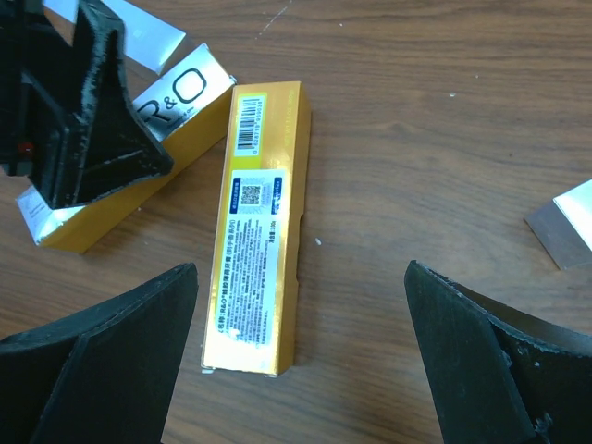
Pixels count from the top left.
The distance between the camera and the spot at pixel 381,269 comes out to 23.9 cm.
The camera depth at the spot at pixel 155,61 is 26.6 cm.
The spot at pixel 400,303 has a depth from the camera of 23.2 cm.
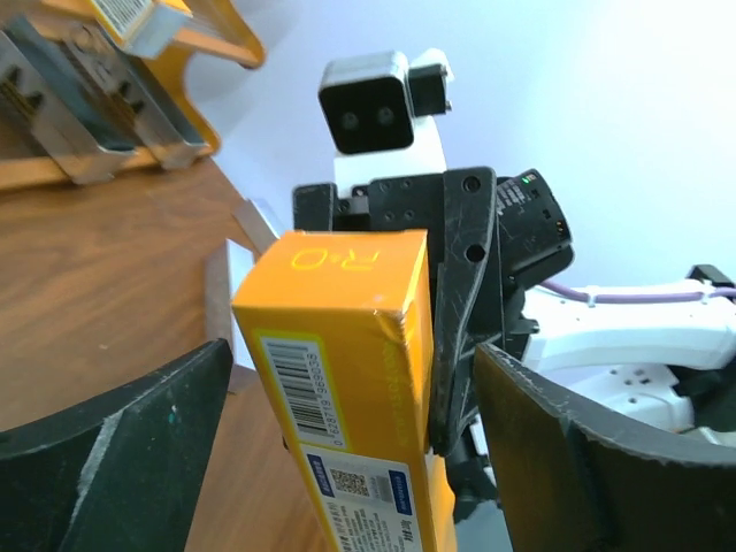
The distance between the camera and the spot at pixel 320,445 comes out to 13.8 cm.
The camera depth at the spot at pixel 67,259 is 37.4 cm.
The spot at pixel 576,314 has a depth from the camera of 33.8 cm.
